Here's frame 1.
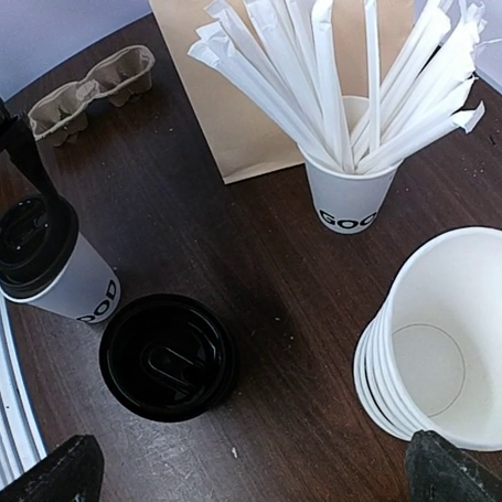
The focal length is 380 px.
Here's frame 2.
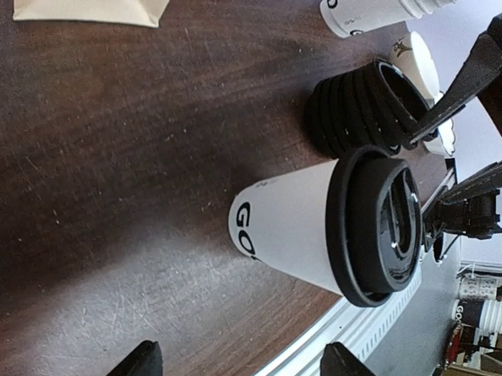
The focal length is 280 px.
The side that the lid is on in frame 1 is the left.
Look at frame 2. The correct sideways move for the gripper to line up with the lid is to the right.
